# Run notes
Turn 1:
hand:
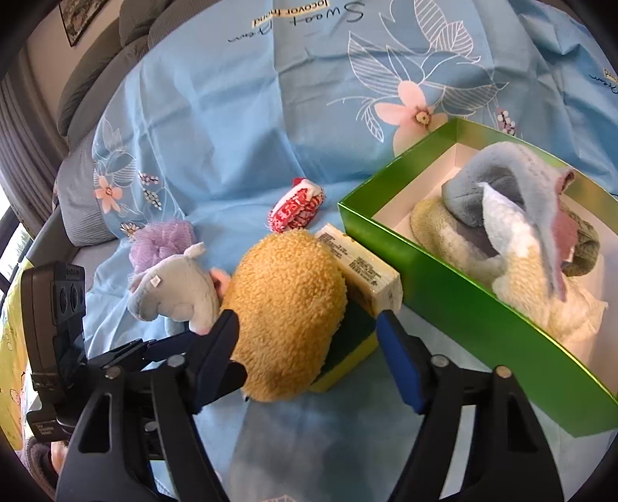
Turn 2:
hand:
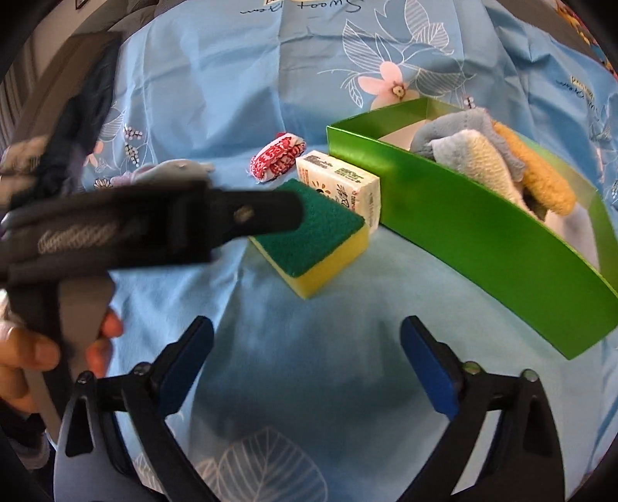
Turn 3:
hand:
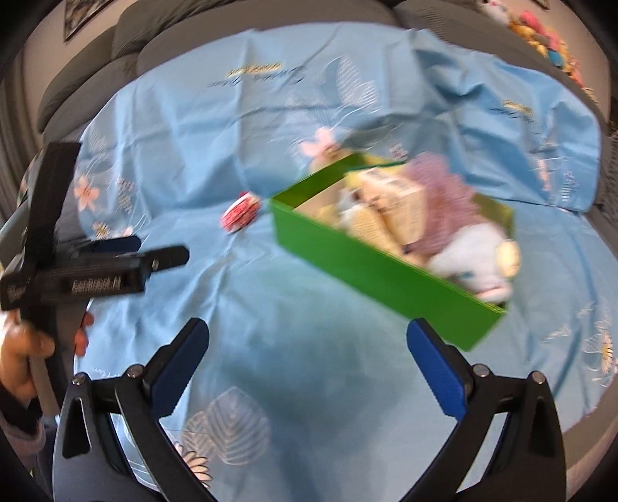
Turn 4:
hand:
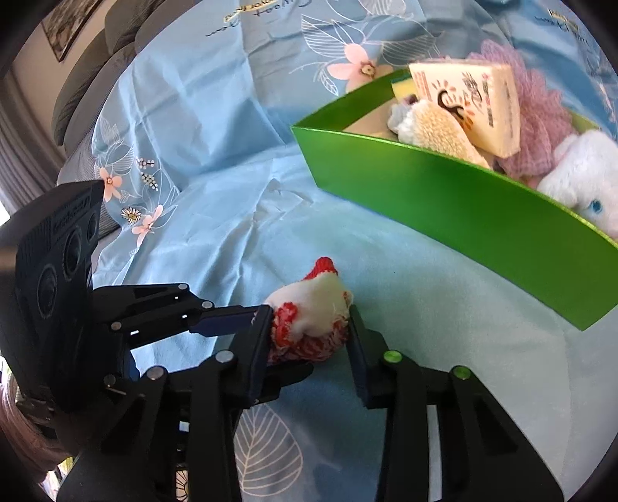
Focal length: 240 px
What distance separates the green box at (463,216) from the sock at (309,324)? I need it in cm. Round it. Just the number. 10
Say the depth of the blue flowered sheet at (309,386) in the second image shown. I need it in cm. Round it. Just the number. 12
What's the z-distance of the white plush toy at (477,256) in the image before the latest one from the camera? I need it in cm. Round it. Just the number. 16
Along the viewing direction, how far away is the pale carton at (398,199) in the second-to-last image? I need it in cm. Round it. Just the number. 19
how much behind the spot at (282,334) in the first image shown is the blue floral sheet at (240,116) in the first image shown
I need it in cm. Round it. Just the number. 13
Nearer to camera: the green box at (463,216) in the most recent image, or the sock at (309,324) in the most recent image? sock
